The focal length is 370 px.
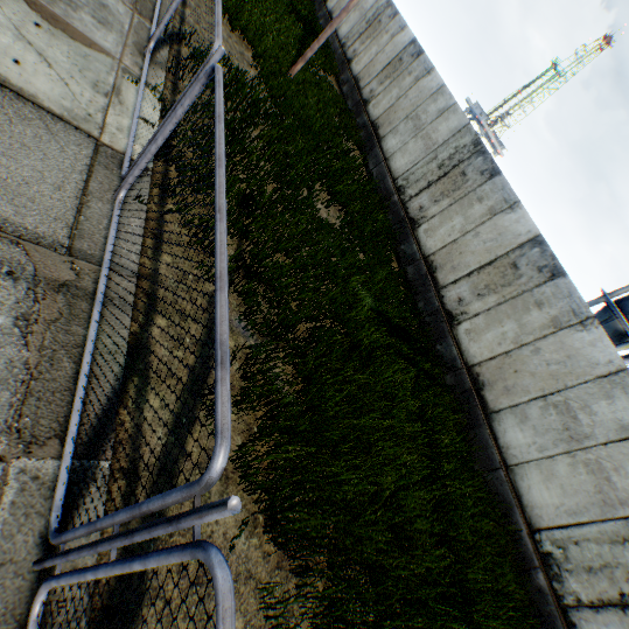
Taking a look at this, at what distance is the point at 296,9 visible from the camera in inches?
678

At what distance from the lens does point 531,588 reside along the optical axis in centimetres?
737

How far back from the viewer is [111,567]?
73.0 inches

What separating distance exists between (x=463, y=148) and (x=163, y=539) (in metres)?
12.6

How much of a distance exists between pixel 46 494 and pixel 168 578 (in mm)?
1314

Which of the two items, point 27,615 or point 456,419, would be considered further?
point 456,419

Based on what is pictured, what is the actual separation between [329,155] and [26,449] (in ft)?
35.9

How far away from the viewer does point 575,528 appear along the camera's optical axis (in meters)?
7.22

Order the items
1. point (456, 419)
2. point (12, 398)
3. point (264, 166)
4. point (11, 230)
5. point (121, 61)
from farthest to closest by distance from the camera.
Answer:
point (456, 419)
point (264, 166)
point (121, 61)
point (11, 230)
point (12, 398)

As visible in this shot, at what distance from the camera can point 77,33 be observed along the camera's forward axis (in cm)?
545

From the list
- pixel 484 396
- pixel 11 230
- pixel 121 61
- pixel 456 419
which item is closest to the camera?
pixel 11 230

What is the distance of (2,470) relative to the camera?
2.68 m

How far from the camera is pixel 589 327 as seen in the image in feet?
26.4

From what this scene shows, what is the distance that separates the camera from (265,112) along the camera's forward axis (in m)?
9.16

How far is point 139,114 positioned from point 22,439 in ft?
16.0

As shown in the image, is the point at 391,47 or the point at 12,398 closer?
the point at 12,398

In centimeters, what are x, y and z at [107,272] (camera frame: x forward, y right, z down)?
(382, -212, -43)

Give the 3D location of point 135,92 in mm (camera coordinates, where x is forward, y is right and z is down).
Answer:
(5831, -2800, -3485)

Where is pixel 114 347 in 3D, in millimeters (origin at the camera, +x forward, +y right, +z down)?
(3706, -1978, 322)

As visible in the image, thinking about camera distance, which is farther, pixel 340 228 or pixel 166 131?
pixel 340 228

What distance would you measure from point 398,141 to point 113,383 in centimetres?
1354

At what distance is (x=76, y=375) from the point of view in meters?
3.33

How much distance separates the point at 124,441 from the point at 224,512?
103 inches
